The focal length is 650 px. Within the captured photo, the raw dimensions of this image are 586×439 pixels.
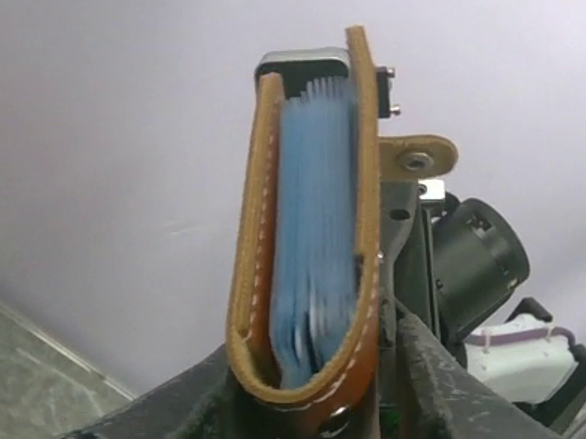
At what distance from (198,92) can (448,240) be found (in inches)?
19.85

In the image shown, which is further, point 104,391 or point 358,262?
point 104,391

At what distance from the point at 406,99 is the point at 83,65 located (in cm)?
38.0

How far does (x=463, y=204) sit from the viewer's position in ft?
1.125

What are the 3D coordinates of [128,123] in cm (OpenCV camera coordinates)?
(-19.2, -11.3, 79.8)

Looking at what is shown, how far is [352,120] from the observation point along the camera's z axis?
0.391 ft

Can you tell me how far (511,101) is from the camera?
28.53 inches

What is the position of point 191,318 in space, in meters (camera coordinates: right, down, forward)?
(-0.127, 0.127, 0.839)

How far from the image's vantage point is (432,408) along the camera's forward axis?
8.8 centimetres

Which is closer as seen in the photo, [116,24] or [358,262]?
[358,262]

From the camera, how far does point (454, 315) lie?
328 mm

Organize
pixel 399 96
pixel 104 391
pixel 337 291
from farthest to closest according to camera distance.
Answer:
pixel 104 391 > pixel 399 96 > pixel 337 291

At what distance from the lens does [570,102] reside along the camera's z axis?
2.362 ft

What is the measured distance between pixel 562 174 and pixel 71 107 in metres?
0.590

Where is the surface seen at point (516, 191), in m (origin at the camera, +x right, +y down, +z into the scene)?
(0.267, -0.034, 0.748)

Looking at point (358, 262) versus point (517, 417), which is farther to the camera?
point (358, 262)

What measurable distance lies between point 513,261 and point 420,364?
24.7 cm

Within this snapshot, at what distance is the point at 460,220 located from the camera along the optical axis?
33.6cm

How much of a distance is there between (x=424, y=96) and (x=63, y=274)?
50.7 cm

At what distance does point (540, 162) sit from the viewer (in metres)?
0.737

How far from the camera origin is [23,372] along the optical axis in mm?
751

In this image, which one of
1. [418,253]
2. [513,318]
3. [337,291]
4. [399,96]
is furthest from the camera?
[399,96]

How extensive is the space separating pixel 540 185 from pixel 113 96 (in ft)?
1.689
